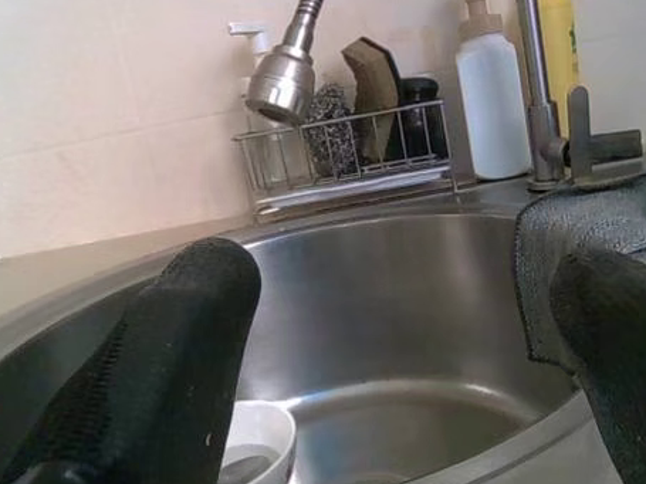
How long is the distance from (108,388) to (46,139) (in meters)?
0.685

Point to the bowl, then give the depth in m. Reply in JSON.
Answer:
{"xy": [246, 450], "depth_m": 0.470}

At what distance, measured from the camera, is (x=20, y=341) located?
40.7 centimetres

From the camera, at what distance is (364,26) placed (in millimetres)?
591

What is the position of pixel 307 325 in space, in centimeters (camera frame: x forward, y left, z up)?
(55.2, 1.4, -7.8)

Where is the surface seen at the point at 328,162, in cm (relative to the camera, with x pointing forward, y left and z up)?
(57.9, -0.6, 8.0)

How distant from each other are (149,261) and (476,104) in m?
0.336

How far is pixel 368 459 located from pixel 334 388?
8.0 cm

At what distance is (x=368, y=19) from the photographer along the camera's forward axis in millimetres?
589

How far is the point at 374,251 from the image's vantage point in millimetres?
542

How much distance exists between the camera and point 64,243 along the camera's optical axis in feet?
2.295

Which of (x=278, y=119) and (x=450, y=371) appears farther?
(x=450, y=371)

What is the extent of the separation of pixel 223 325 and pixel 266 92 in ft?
0.953

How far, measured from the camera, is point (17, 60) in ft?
2.141

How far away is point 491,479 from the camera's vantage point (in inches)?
6.41

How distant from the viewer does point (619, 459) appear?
8.1 centimetres

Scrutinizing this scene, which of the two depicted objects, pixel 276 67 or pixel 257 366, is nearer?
pixel 276 67

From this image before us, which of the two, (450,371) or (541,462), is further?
(450,371)
